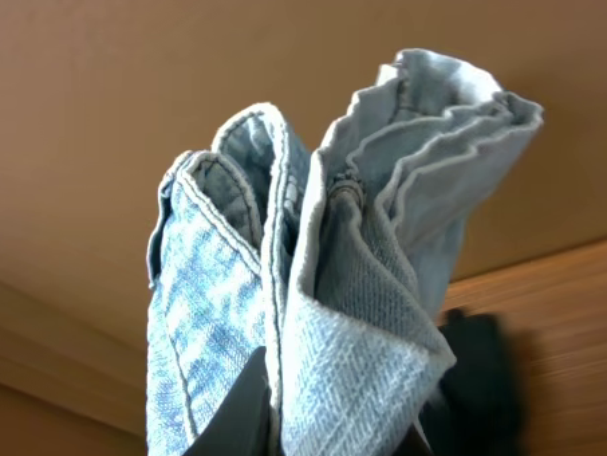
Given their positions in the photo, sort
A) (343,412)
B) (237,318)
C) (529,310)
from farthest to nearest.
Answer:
(529,310) > (237,318) > (343,412)

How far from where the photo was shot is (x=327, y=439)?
64 millimetres

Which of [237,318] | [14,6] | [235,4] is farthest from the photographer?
[14,6]

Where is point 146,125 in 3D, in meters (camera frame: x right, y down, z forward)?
(-0.126, -0.083, 0.353)

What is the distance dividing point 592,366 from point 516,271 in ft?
0.381

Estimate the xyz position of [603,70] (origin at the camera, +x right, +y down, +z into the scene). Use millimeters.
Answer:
(199, -104, 279)

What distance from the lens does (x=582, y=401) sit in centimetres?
35.0

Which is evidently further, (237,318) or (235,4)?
(235,4)

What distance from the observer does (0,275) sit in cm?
55.8

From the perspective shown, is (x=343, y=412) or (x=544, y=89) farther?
(x=544, y=89)

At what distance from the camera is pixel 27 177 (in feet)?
1.361

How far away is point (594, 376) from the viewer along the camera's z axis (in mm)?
355

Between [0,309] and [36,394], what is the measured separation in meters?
0.127

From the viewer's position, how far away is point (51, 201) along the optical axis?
440 millimetres

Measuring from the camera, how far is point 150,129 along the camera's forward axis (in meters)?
0.355

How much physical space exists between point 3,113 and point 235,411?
1.284 ft

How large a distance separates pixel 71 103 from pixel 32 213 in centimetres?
17.1

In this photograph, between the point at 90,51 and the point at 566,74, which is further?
the point at 90,51

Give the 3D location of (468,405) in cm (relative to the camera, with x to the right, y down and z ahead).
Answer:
(14.1, 15.1, 36.5)

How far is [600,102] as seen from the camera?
29.8cm

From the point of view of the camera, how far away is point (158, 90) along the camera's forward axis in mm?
325

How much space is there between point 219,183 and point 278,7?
18.4 cm

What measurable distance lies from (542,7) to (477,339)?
0.266 metres
